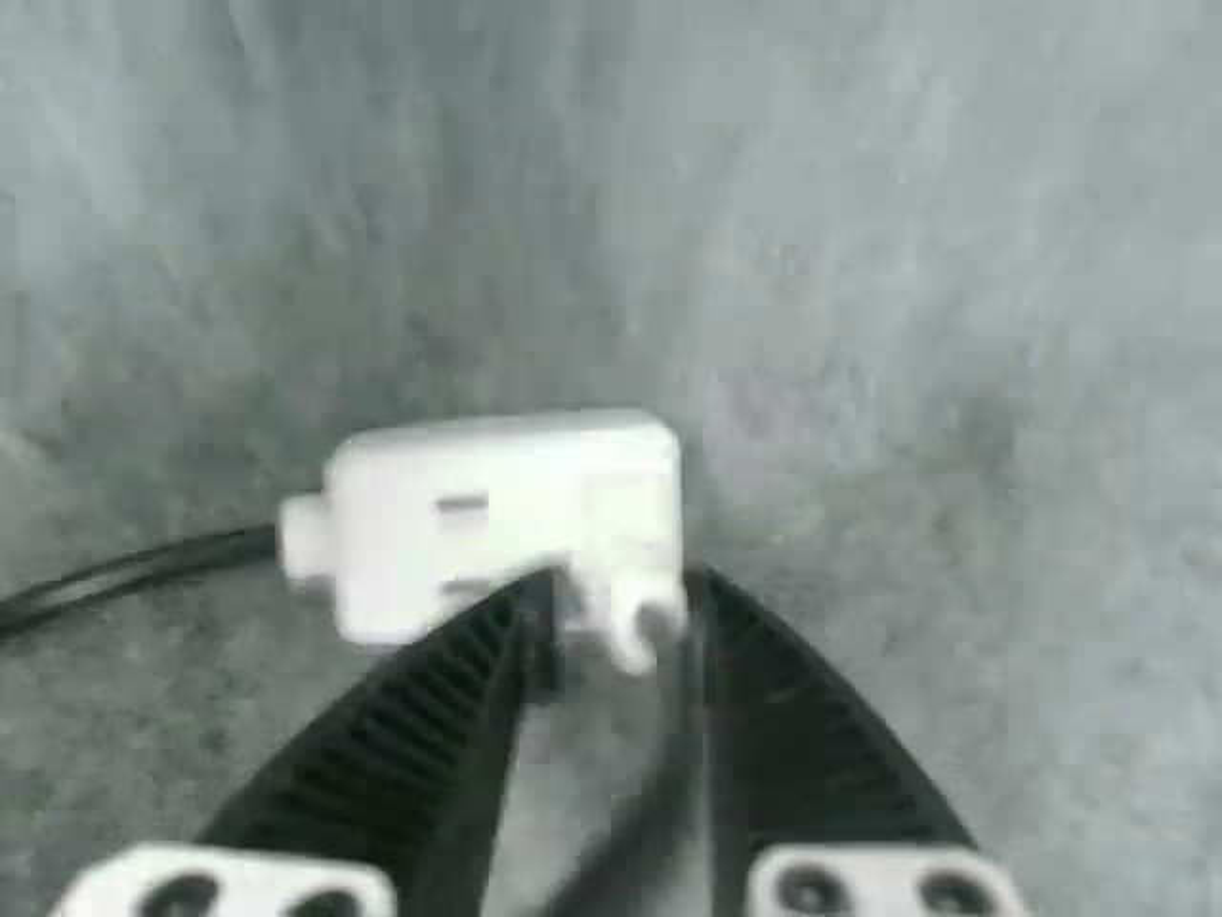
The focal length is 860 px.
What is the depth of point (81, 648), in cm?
13.4
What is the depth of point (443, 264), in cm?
13.8
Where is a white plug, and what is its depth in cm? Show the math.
Position in the image: (499, 505)
Edge pixels: (277, 541), (682, 541)
Span in pixels = 682 - 277 = 405 px
Physical span ~ 6.2 cm
Depth = focal length * physical span / span in pixels = 860 * 6.2 / 405 = 13.2 cm
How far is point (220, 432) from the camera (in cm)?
13.4
